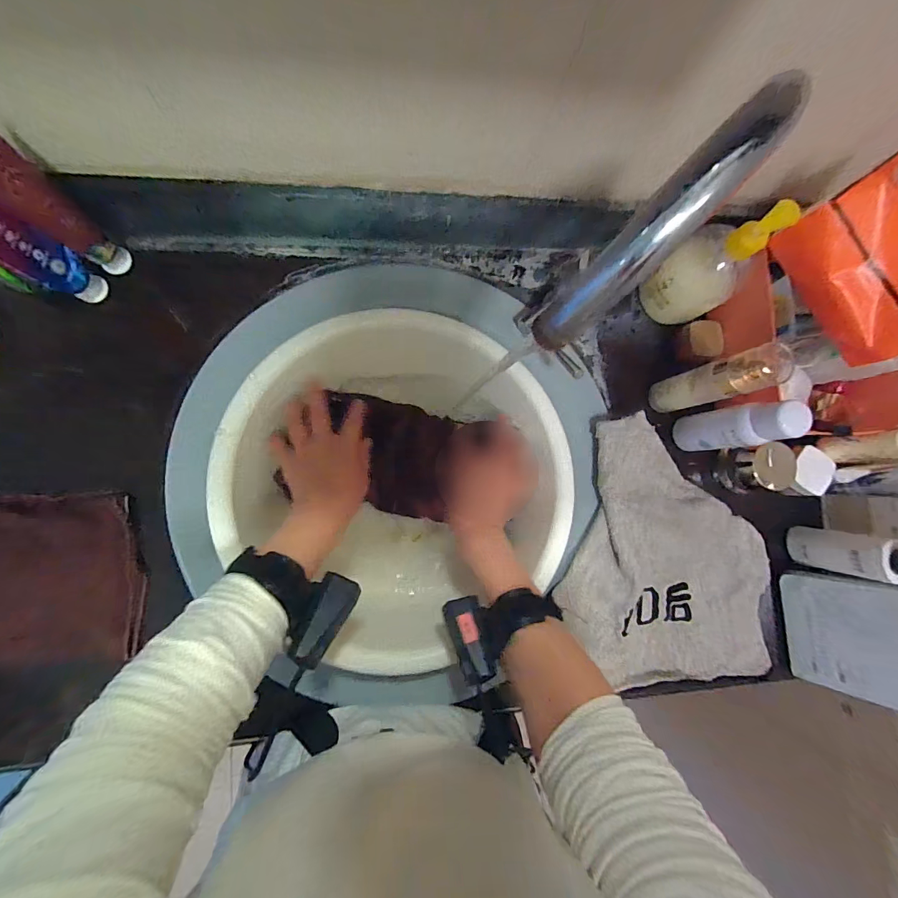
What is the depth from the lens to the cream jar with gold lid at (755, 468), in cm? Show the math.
Edge pixels: (714, 469), (797, 466)
Real size across the line of sight ≈ 10.1 cm
Size in the image = sqrt((797 - 714)^2 + (469 - 466)^2) = 83 px
Focal length ≈ 400 px
Depth = focal length * real size / size in the image = 400 * 10.1 / 83 = 48.7 cm
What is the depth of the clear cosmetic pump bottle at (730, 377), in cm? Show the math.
Edge pixels: (649, 406), (793, 357)
Real size across the line of sight ≈ 16.4 cm
Size in the image = sqrt((793 - 649)^2 + (406 - 357)^2) = 152 px
Depth = focal length * real size / size in the image = 400 * 16.4 / 152 = 43.2 cm
